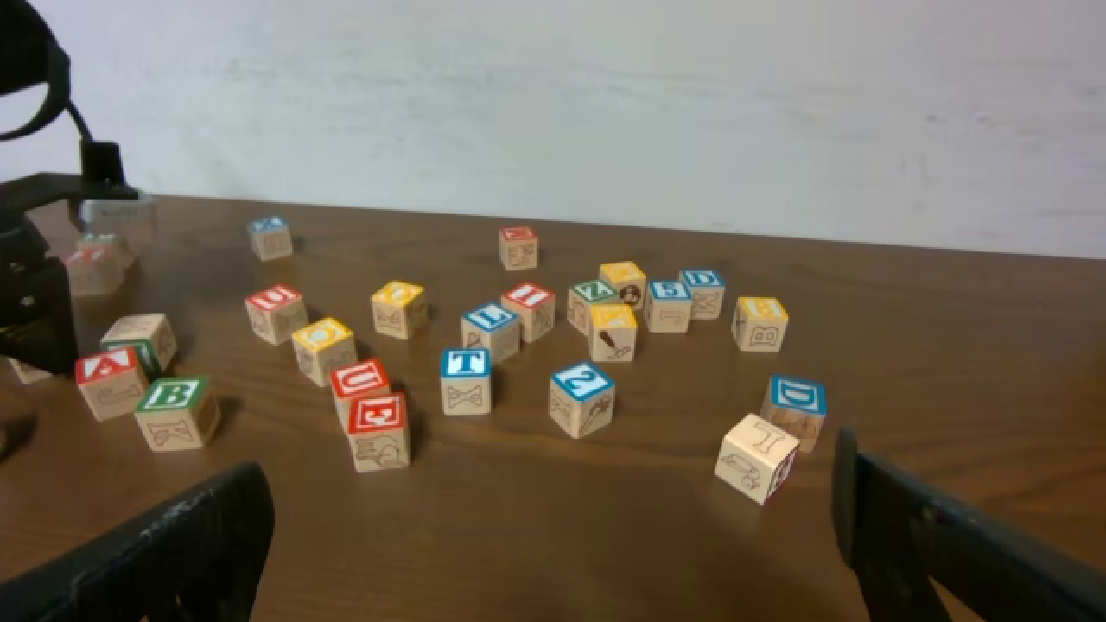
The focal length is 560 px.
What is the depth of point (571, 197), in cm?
60.8
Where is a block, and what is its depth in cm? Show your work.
Pixel: (757, 446)
Edge pixels: (738, 489), (773, 425)
Apparent span = sqrt((773 - 738)^2 + (489 - 425)^2) = 73 px
Actual span ≈ 4.0 cm
Distance = focal length * actual span / apparent span = 560 * 4.0 / 73 = 30.7 cm
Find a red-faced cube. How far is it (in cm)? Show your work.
Pixel: (527, 301)
Edge pixels: (519, 286), (546, 330)
Apparent span = sqrt((546 - 519)^2 + (330 - 286)^2) = 52 px
Actual span ≈ 3.9 cm
Distance = focal length * actual span / apparent span = 560 * 3.9 / 52 = 42.0 cm
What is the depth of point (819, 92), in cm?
52.9
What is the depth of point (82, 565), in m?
0.062
